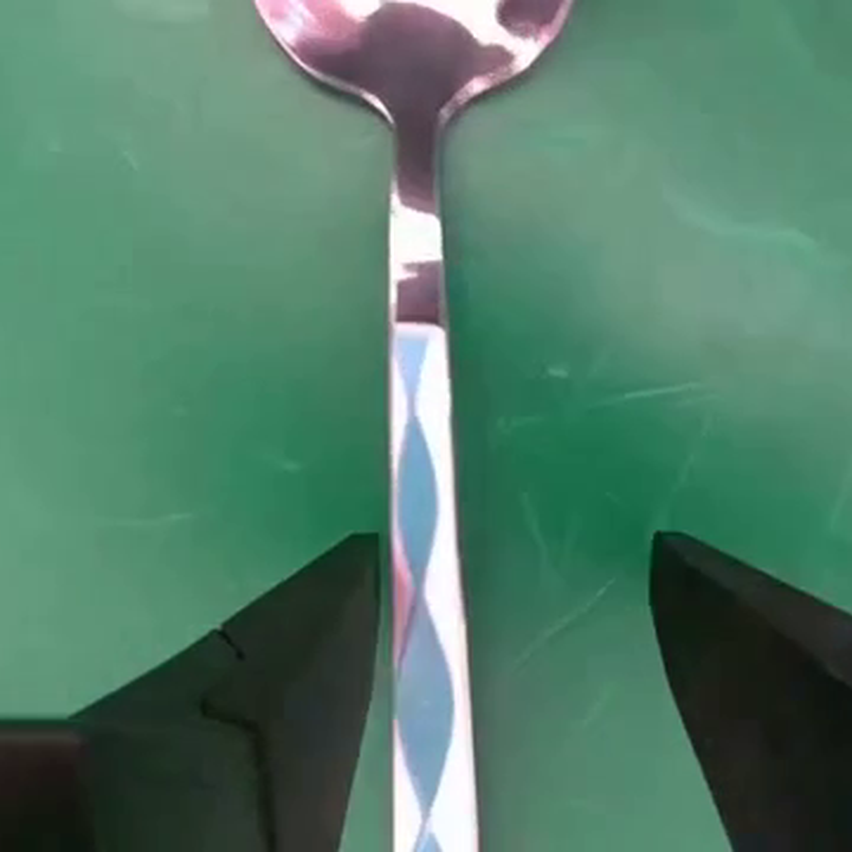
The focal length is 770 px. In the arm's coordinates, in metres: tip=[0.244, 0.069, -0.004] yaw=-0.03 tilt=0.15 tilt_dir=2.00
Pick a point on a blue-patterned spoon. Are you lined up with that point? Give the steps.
Blue-patterned spoon: at (417, 474)
Where the gripper would land: (511, 551)
Offset right in the picture ~ -0.012 m
Offset up in the picture ~ 0.014 m
Picture right, in the arm's axes = (cos(yaw), sin(yaw)) = (cos(-0.03), sin(-0.03)) = (1.000, -0.030)
Picture up, in the arm's axes = (-sin(yaw), cos(yaw)) = (0.030, 1.000)
Move = offset right * picture right + offset up * picture up = -0.012 * (1.000, -0.030) + 0.014 * (0.030, 1.000) = (-0.012, 0.014) m
Goal = tip + move = (0.244, 0.069) + (-0.012, 0.014) = (0.232, 0.083) m
Distance to move = sqrt((-0.012)**2 + 0.014**2) = 0.018 m
Lined up (within 0.02 m)? 0.018 < 0.02, so yes
